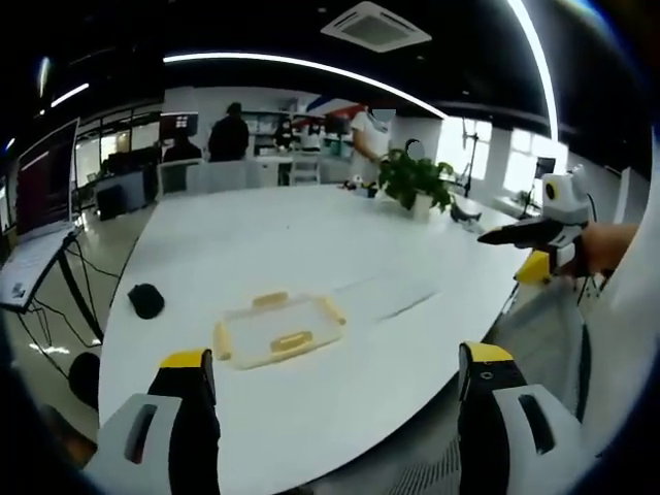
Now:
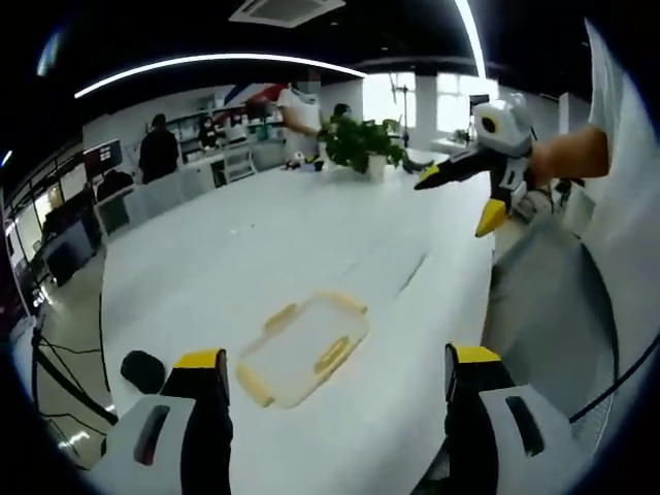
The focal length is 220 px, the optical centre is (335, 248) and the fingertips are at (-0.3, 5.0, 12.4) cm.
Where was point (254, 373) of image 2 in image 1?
[227, 332]
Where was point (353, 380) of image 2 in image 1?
[305, 370]
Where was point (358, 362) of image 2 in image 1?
[317, 359]
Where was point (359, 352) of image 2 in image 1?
[321, 352]
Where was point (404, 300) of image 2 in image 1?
[385, 326]
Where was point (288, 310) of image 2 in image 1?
[278, 296]
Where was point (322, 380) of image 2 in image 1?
[276, 359]
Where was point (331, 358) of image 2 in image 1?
[289, 344]
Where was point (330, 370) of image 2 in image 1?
[286, 355]
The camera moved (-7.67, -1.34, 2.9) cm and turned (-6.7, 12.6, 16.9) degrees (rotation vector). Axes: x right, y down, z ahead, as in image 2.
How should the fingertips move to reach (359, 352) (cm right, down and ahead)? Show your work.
Match in image 1: (321, 352)
Lens distortion: small
Without the rotation = (321, 352) rotated by (6.7, -12.6, -16.9) degrees = (300, 331)
Shift in x = 300 - 359 = -59 px
Pixels from centre = 300 - 335 = -35 px
Depth = (focal length * move right - pixels from centre * move ahead) / shift = (220 * (-7.67) - (-35) * 2.9) / (-59) = (-1687.4 - (-101.5)) / (-59) = -1585.9 / (-59) = 26.9 cm
Right of the camera ≈ 3.2 cm
Down from the camera ≈ 13.9 cm
From the fingertips = (right, down, depth) - fingertips = (3.2, 13.9, 26.9) - (-0.3, 5.0, 12.4) = (3.5, 8.9, 14.5) cm
Between the fingers? no
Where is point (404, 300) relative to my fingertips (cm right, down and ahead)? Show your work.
Match in image 1: (385, 326)
Lens distortion: small
Without the rotation = (385, 326) rotated by (6.7, -12.6, -16.9) degrees = (351, 287)
Shift in x = 351 - 404 = -53 px
Pixels from centre = 351 - 335 = 16 px
Depth = (focal length * move right - pixels from centre * move ahead) / shift = (220 * (-7.67) - 16 * 2.9) / (-53) = (-1687.4 - 46.4) / (-53) = -1733.8 / (-53) = 32.7 cm
Right of the camera ≈ 11.0 cm
Down from the camera ≈ 8.3 cm
From the fingertips = (right, down, depth) - fingertips = (11.0, 8.3, 32.7) - (-0.3, 5.0, 12.4) = (11.3, 3.3, 20.3) cm
Between the fingers? no
